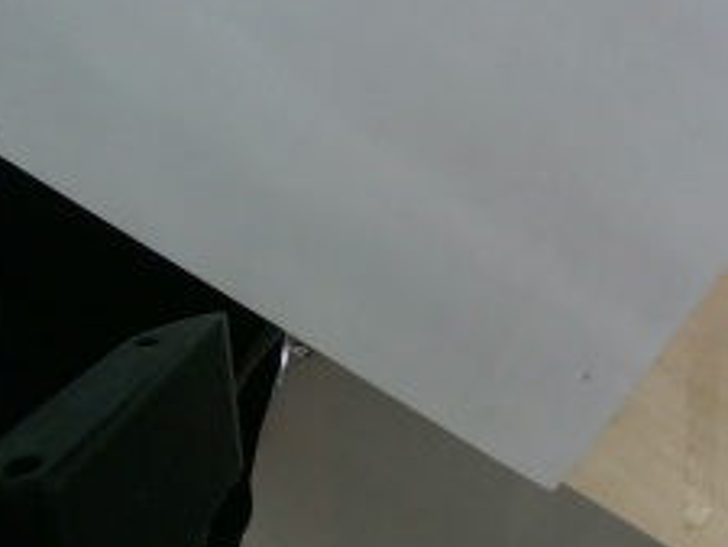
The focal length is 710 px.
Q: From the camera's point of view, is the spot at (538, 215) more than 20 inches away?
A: No
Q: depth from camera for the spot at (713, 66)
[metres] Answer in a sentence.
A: The distance between the lens and the spot at (713, 66) is 0.251 metres.
